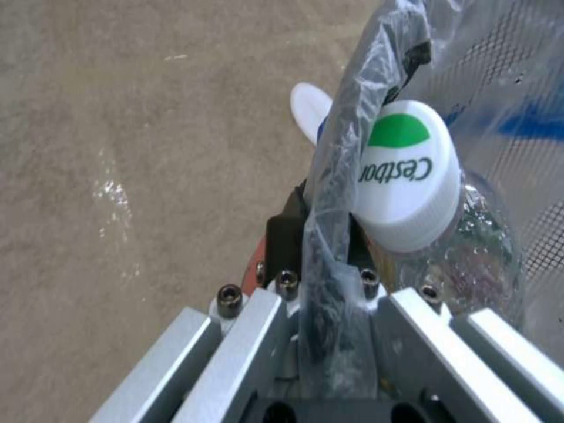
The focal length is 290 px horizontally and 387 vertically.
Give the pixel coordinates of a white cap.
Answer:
(408, 177)

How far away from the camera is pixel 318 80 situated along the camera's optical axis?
65.2 centimetres

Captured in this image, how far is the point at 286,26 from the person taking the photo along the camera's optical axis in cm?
70.3

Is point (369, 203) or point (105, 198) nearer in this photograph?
point (369, 203)

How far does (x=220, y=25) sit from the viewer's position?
0.637 meters

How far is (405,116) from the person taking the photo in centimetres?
12.4

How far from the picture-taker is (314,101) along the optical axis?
0.608m

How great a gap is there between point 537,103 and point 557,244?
0.066 metres

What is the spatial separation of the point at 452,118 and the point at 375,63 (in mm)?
91

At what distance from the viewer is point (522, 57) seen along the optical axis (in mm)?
151

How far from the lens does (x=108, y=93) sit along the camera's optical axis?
0.486 metres

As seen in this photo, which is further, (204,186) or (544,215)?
(204,186)

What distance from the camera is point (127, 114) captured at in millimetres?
479

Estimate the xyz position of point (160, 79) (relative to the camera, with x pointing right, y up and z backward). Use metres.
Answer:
(-0.224, 0.184, -0.529)

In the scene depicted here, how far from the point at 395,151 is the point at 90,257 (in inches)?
15.78

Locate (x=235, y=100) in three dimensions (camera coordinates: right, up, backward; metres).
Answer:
(-0.089, 0.162, -0.558)

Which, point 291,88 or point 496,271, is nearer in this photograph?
point 496,271

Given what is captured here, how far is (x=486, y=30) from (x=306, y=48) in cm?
58.6

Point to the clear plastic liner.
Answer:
[329, 235]
